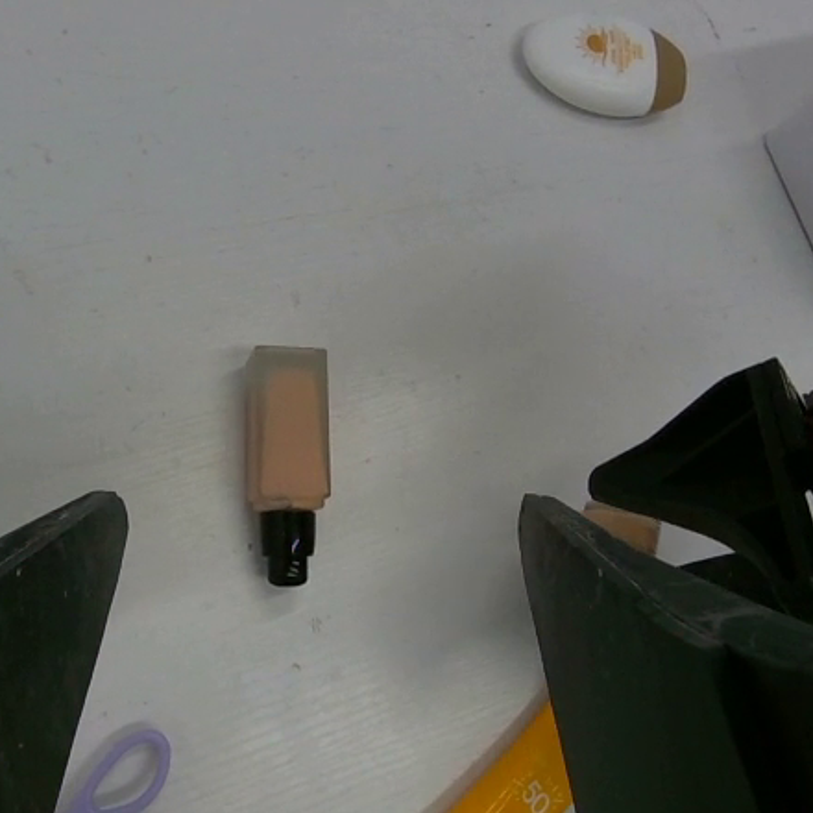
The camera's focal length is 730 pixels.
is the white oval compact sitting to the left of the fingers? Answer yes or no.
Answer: no
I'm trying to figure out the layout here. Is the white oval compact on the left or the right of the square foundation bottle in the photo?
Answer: right
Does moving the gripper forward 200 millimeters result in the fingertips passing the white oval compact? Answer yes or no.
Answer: no
